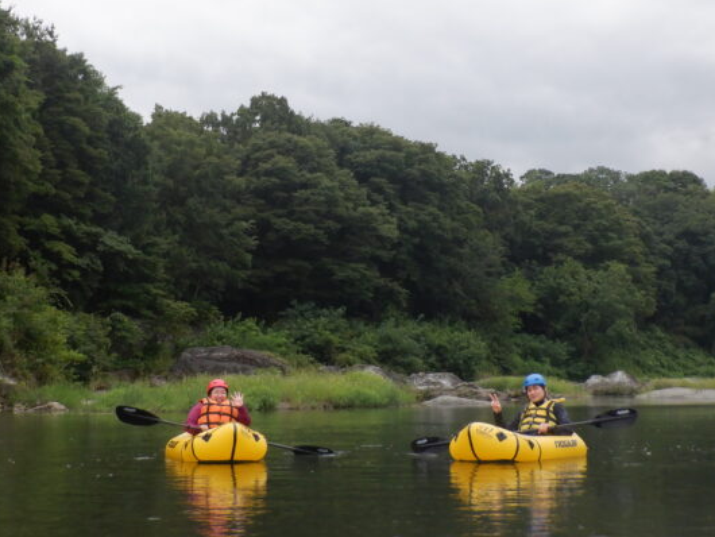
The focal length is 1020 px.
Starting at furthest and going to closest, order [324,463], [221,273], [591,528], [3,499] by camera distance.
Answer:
[221,273] > [324,463] > [3,499] > [591,528]

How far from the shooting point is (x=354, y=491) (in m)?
10.8

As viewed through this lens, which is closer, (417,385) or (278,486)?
(278,486)

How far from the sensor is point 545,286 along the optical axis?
64.7 metres

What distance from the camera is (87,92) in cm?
3995

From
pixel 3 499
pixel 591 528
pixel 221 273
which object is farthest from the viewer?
pixel 221 273

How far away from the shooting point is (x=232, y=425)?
44.1ft

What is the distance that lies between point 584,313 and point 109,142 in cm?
3390

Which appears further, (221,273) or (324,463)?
(221,273)

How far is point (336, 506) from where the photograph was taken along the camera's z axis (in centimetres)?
970

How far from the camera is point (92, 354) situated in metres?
33.2

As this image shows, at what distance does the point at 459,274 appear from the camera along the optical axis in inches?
2290

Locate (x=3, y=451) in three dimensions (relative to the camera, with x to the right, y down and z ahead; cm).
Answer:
(-510, 263, 1478)

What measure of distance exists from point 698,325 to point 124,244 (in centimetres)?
5099

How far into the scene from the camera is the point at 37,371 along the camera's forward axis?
28.3m

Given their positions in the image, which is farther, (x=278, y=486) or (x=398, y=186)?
(x=398, y=186)

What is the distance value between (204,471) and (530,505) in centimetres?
484

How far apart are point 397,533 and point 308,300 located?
43.1 meters

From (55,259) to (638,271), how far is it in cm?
4530

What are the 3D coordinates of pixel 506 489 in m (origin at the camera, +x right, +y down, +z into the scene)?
(1.63, 2.40, 11.18)

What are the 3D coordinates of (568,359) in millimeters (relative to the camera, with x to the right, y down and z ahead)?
(12928, 5564, 62477)

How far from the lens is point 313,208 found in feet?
162

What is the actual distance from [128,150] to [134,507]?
3299 cm
